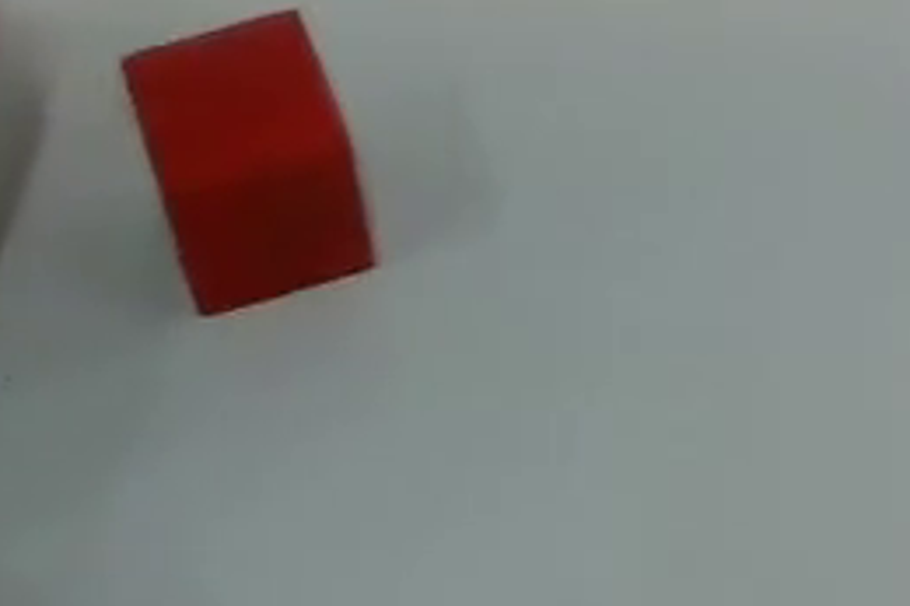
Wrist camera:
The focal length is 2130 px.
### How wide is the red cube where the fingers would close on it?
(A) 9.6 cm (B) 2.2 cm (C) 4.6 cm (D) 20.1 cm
C

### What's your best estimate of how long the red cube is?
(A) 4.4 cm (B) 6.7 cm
B

